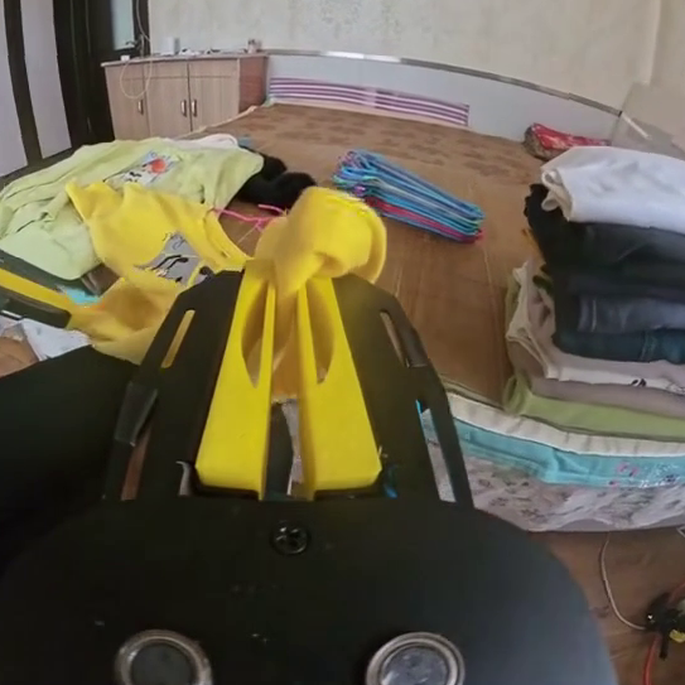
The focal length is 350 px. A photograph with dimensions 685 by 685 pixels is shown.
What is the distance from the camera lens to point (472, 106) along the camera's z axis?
1.84 meters

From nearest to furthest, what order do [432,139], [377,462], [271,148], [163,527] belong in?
[163,527] < [377,462] < [271,148] < [432,139]

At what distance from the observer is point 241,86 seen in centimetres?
171.2

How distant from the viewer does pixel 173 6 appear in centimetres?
163.0

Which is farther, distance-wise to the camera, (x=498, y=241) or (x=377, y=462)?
(x=498, y=241)

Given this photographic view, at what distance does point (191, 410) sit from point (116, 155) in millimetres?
1122

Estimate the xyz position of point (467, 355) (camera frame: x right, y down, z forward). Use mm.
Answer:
(196, 24, 547)

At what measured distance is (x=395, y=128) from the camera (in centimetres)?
172.4

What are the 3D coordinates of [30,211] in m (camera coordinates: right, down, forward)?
(-0.703, -0.263, 0.559)

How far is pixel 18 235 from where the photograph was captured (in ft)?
1.81

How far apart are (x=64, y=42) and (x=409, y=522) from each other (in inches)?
156.66

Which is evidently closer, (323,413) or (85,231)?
(323,413)

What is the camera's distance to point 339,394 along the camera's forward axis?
8.0 cm

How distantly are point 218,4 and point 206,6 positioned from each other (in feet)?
0.37

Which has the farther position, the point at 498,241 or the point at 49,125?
the point at 49,125

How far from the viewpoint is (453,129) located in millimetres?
1910

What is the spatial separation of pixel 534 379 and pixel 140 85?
2702mm

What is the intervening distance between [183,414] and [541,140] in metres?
2.24

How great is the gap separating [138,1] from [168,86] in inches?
43.22

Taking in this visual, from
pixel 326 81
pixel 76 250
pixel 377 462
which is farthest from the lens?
pixel 326 81

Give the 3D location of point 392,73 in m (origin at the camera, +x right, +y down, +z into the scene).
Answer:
(0.379, -1.655, 1.808)

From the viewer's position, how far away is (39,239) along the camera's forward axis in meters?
0.55

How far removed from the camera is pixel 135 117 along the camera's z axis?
74.81 inches
